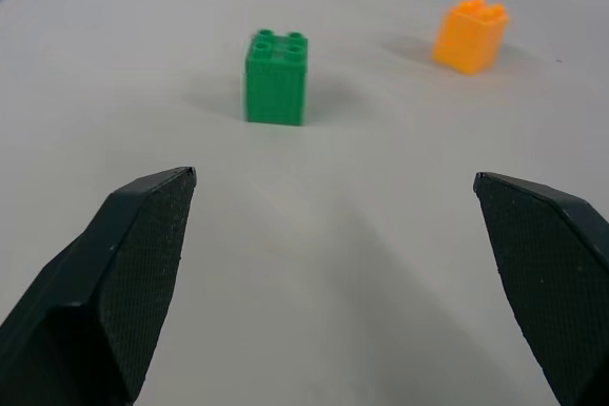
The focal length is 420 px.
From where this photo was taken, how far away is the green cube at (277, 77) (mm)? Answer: About 204 mm.
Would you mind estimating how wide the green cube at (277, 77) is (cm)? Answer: About 3.0 cm.
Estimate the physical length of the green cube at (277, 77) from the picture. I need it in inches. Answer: About 1.9 in.
